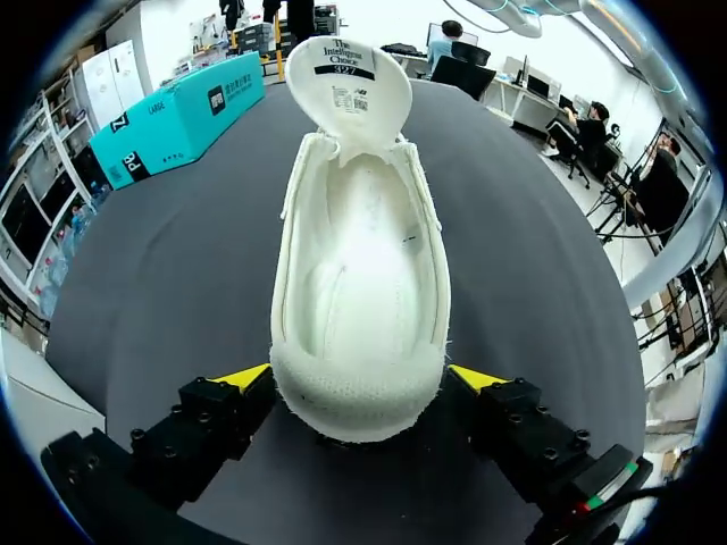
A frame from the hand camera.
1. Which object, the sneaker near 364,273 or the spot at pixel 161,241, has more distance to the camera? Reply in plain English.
Between the spot at pixel 161,241 and the sneaker near 364,273, the one that lies farther from the camera is the spot at pixel 161,241.
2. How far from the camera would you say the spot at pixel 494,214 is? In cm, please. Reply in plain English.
The z-distance from the camera to the spot at pixel 494,214 is 24.4 cm.
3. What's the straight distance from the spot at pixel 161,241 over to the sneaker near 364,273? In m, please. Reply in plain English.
distance from the spot at pixel 161,241 to the sneaker near 364,273 is roughly 0.250 m
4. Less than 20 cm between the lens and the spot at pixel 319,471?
yes
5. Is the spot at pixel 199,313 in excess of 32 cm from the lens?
no
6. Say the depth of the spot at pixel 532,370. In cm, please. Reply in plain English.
The spot at pixel 532,370 sits 15.3 cm from the camera.
